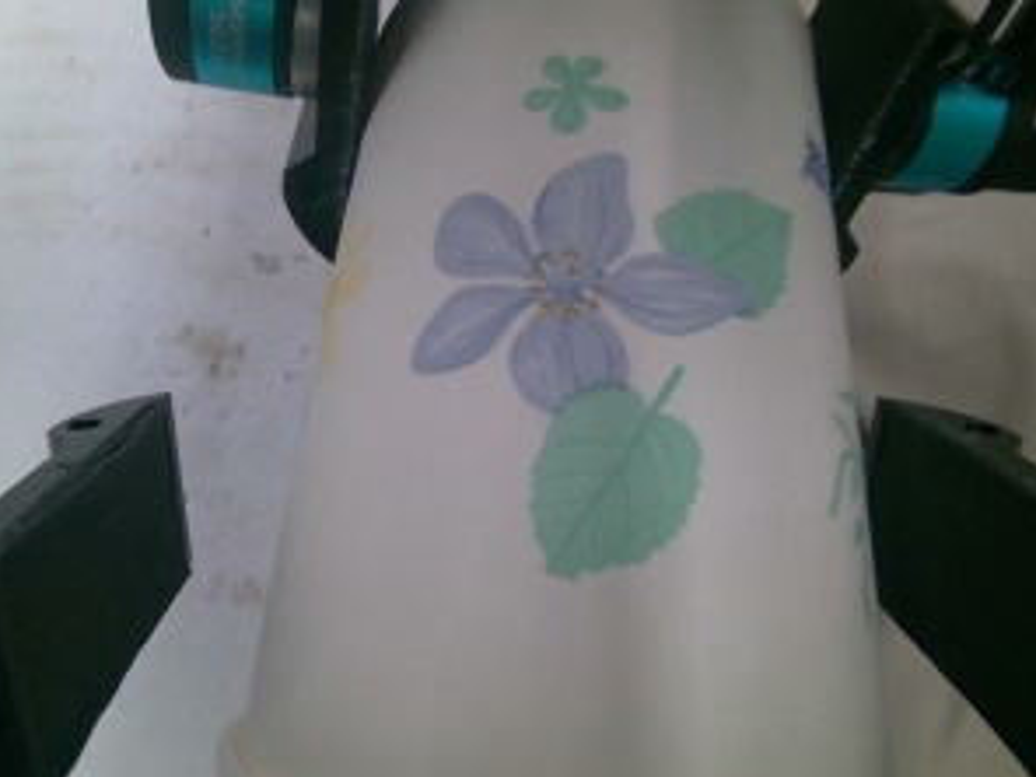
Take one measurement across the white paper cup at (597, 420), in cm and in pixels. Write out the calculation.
Physical size ≈ 4.5 cm
Endpoints: (306, 420), (852, 420)
Apparent size = 852 − 306 = 546 px
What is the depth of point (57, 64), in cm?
23.7
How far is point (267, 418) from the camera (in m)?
0.219
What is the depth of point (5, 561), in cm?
6.1
